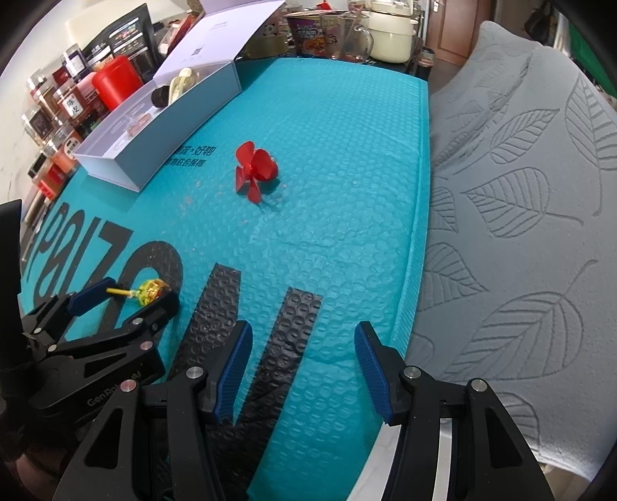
**Question:** Point to an open white box, then give the depth in millimeters.
**Answer:** (127, 166), 191 millimeters

**Question:** Does the spot at pixel (376, 115) or the spot at pixel (253, 273) sit farther from the camera?
**Answer:** Checking the spot at pixel (376, 115) against the spot at pixel (253, 273), the farther from the camera turns out to be the spot at pixel (376, 115).

**Question:** Checking: how far is the red four-blade propeller at (257, 174) from my camera right now? Measure in millimeters.
**Answer:** The red four-blade propeller at (257, 174) sits 179 millimeters from the camera.

